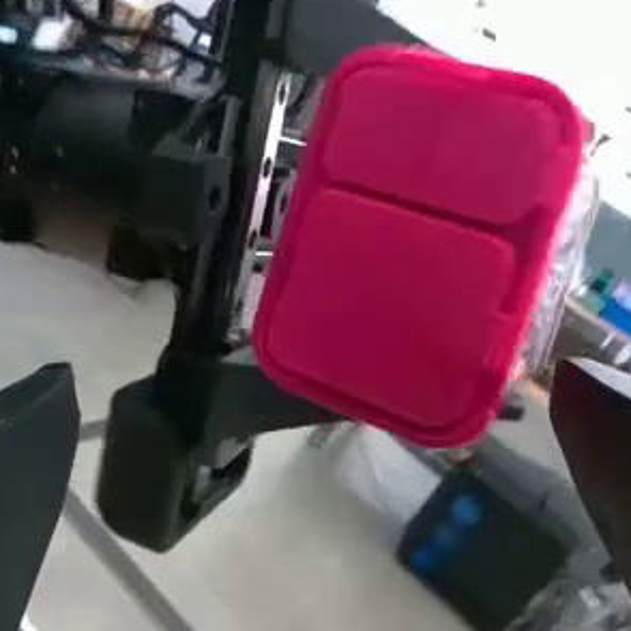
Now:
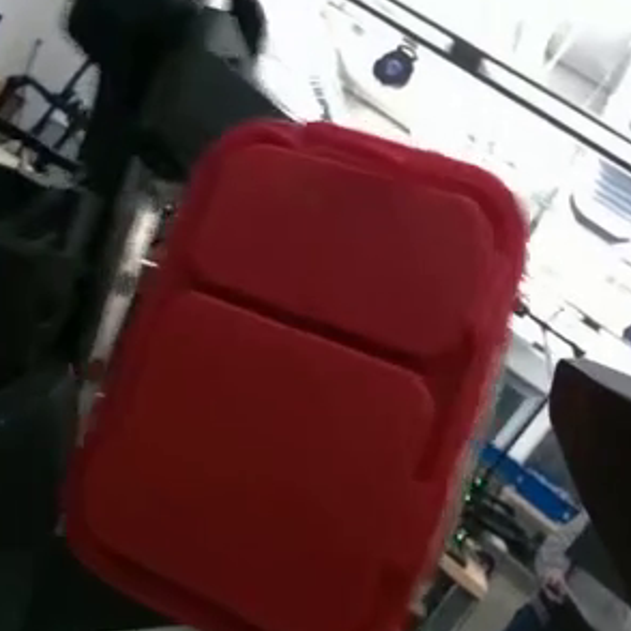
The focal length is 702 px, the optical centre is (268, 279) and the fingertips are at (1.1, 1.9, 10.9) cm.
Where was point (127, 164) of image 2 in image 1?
[258, 68]
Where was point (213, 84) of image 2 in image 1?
[319, 0]
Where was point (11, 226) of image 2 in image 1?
[176, 136]
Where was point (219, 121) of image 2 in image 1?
[330, 35]
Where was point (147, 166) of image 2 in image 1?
[273, 66]
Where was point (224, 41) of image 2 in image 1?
out of view
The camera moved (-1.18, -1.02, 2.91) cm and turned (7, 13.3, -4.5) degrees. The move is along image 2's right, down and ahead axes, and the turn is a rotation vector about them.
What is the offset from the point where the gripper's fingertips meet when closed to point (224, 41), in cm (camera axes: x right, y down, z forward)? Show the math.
In image 1: out of view, so can't triangulate
Depth ≈ 13.7 cm
Right of the camera = (x - centre x) · depth / focal length = (224 - 268) · 13.7 / 702 = -0.9 cm
Down from the camera = (y - centre y) · depth / focal length = (41 - 279) · 13.7 / 702 = -4.6 cm
Offset = (right, down, depth) - fingertips = (-0.9, -4.6, 13.7) - (1.1, 1.9, 10.9) = (-2.0, -6.5, 2.8) cm
Would closing now pinch that exact spot? no
